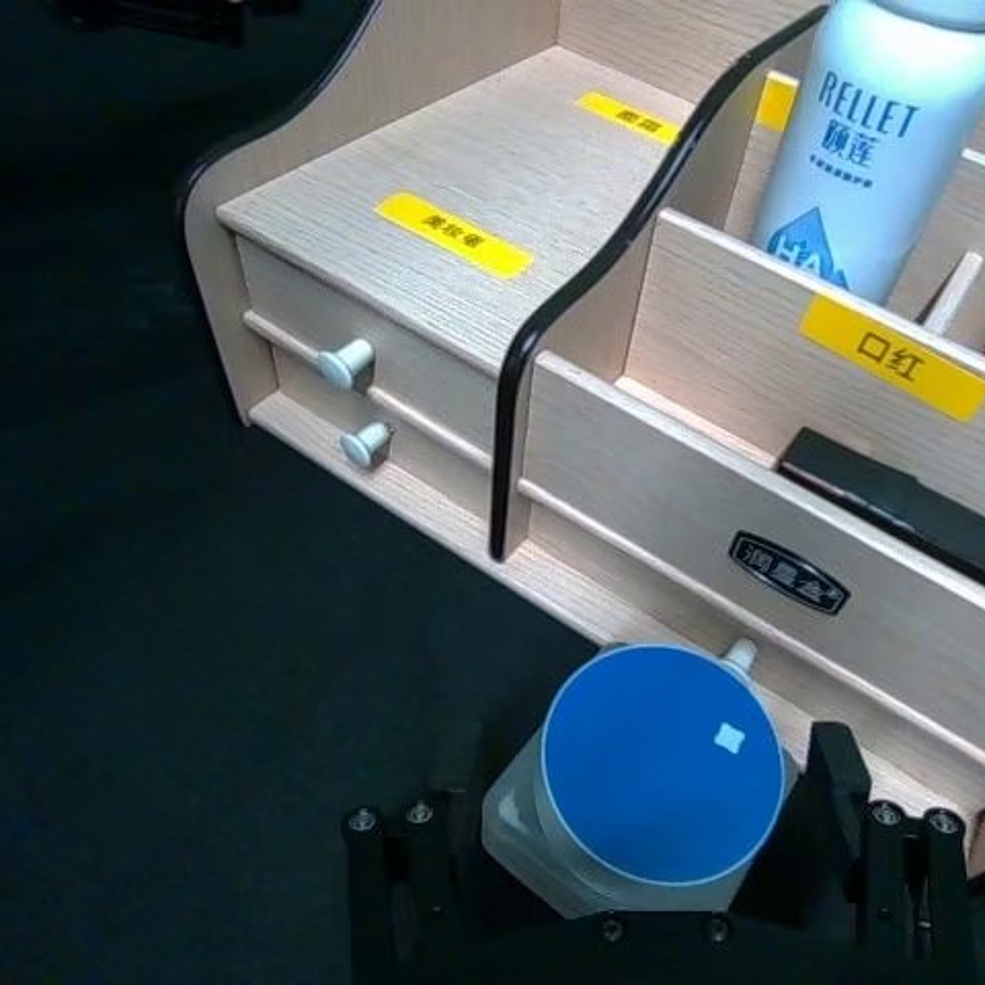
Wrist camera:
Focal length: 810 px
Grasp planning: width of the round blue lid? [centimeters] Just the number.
5.2

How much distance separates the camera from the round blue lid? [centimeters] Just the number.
17.3

